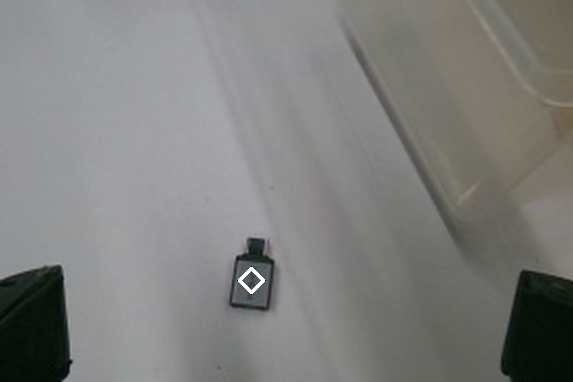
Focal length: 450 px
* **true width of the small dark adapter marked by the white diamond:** 14 millimeters
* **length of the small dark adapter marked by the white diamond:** 26 millimeters
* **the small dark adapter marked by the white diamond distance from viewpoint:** 162 millimeters
